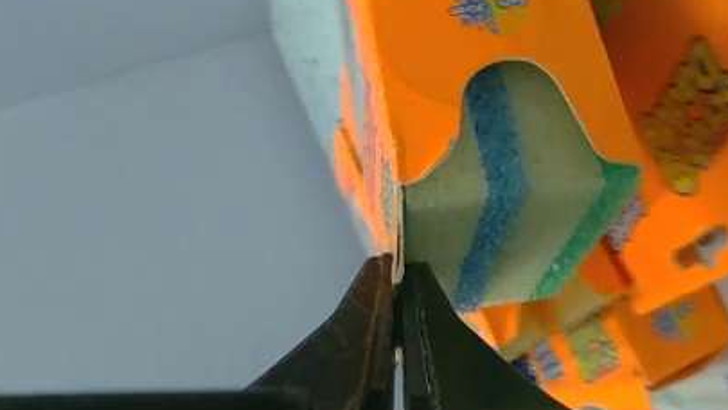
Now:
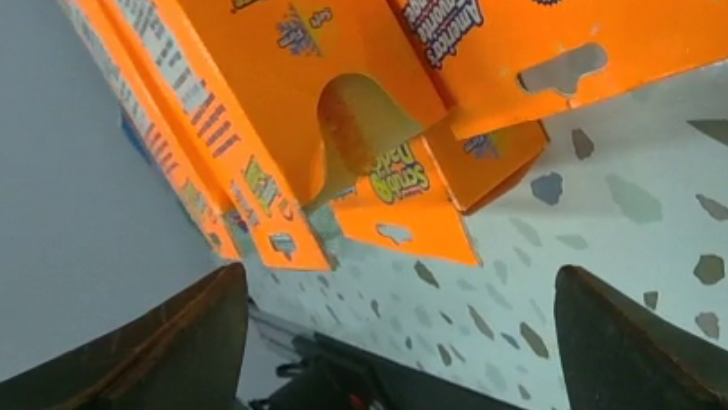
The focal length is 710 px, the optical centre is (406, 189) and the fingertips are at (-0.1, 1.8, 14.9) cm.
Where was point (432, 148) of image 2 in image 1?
[621, 325]
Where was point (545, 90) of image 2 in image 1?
[695, 266]
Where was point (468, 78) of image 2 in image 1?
[641, 258]
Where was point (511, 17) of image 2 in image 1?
[665, 207]
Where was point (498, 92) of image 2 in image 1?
[662, 270]
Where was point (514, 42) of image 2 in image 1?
[669, 227]
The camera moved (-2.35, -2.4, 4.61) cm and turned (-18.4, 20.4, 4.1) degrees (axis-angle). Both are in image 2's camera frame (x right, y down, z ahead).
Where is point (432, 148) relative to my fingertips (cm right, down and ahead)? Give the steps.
In image 1: (621, 325)
Lens distortion: small
Without the rotation = (621, 325) rotated by (18.4, -20.4, -4.1) degrees = (360, 86)
Parallax in x = 360 - 432 = -72 px
Pixels from centre = 360 - 406 = -46 px
Depth = (focal length × move right - pixels from centre × move ahead) / parallax = (710 × (-2.35) - (-46) × 4.61) / (-72) = (-1668.5 - (-212.06)) / (-72) = -1456.44 / (-72) = 20.2 cm
Right of the camera = (x - centre x) × depth / focal length = (432 - 406) × 20.2 / 710 = 0.7 cm
Down from the camera = (y - centre y) × depth / focal length = (148 - 189) × 20.2 / 710 = -1.2 cm
Offset = (right, down, depth) - fingertips = (0.7, -1.2, 20.2) - (-0.1, 1.8, 14.9) = (0.8, -3.0, 5.3) cm
If I closed now, would that point be between the fingertips? no
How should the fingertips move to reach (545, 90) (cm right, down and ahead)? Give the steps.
In image 1: (695, 266)
Lens distortion: small
Without the rotation = (695, 266) rotated by (18.4, -20.4, -4.1) degrees = (425, 25)
Parallax in x = 425 - 545 = -120 px
Pixels from centre = 425 - 406 = 19 px
Depth = (focal length × move right - pixels from centre × move ahead) / parallax = (710 × (-2.35) - 19 × 4.61) / (-120) = (-1668.5 - 87.59) / (-120) = -1756.09 / (-120) = 14.6 cm
Right of the camera = (x - centre x) × depth / focal length = (545 - 406) × 14.6 / 710 = 2.9 cm
Down from the camera = (y - centre y) × depth / focal length = (90 - 189) × 14.6 / 710 = -2.0 cm
Offset = (right, down, depth) - fingertips = (2.9, -2.0, 14.6) - (-0.1, 1.8, 14.9) = (3.0, -3.8, -0.3) cm
If I closed now, would that point be between the fingertips? no
